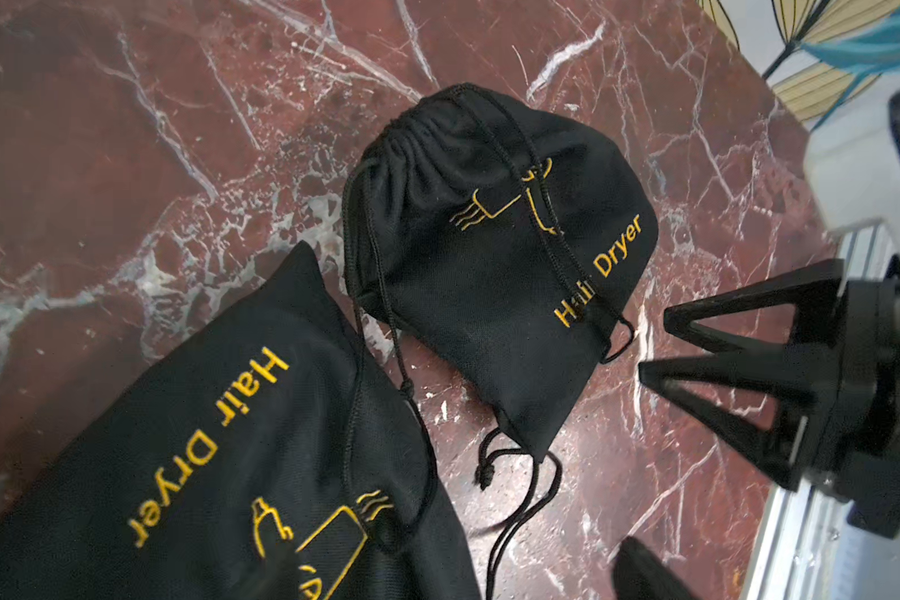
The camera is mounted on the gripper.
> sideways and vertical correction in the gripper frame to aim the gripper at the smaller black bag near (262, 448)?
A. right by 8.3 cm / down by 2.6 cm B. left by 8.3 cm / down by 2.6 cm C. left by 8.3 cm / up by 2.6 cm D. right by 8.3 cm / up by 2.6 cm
B
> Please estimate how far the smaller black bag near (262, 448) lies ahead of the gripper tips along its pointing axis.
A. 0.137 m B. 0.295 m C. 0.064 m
C
